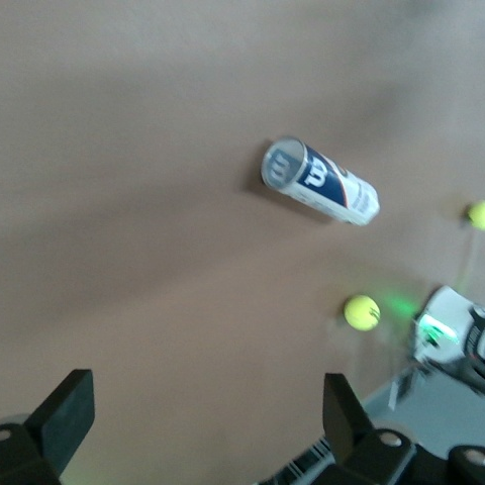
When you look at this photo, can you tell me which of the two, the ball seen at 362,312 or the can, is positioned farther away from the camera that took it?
The ball is the more distant one.
